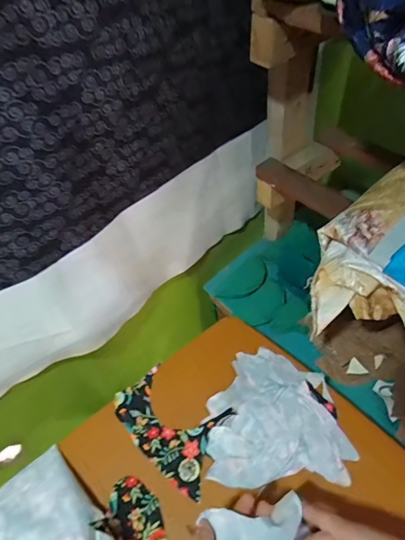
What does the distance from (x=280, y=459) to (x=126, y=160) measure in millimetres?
460

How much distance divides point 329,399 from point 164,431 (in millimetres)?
237

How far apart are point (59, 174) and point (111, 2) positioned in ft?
0.666

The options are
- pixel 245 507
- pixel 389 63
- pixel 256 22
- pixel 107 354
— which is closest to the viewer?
pixel 389 63

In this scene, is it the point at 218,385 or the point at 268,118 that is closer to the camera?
the point at 218,385

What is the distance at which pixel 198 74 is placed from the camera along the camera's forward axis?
1.885ft

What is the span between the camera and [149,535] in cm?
47.7

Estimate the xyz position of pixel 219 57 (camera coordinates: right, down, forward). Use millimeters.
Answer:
(25, -311, 574)

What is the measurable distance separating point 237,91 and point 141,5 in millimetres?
206

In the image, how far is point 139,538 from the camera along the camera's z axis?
47.4cm

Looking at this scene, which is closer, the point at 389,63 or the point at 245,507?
the point at 389,63

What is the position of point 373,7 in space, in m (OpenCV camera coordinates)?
(0.142, -0.219, 0.329)

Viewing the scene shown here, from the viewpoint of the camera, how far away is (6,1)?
1.202 ft

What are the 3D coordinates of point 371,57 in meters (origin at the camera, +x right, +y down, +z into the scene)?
(0.149, -0.187, 0.346)

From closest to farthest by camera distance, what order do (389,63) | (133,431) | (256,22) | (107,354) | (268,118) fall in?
1. (389,63)
2. (256,22)
3. (133,431)
4. (268,118)
5. (107,354)

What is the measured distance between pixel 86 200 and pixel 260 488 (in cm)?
44.3

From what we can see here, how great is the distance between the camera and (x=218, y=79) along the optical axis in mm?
599

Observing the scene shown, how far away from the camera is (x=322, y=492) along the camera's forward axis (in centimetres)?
49.1

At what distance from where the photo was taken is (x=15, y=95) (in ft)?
1.347

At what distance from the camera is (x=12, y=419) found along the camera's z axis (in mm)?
802

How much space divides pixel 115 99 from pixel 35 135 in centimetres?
11.7

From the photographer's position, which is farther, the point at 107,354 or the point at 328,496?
the point at 107,354

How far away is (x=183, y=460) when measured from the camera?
0.527 meters
